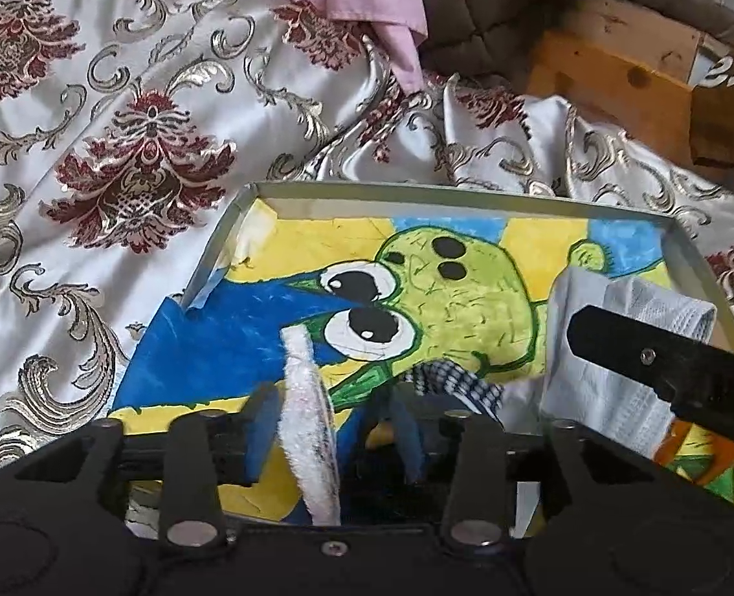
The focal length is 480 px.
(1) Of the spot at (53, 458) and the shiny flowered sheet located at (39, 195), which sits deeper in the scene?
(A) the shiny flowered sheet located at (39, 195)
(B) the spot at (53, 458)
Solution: (A)
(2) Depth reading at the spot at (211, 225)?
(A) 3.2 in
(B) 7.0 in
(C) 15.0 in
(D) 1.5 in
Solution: (C)
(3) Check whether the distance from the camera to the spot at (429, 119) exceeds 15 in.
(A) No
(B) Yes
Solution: (B)
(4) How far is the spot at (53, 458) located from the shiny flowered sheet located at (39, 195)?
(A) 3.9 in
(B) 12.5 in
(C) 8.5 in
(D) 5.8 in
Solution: (B)
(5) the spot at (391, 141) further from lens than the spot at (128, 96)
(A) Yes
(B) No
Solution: (A)
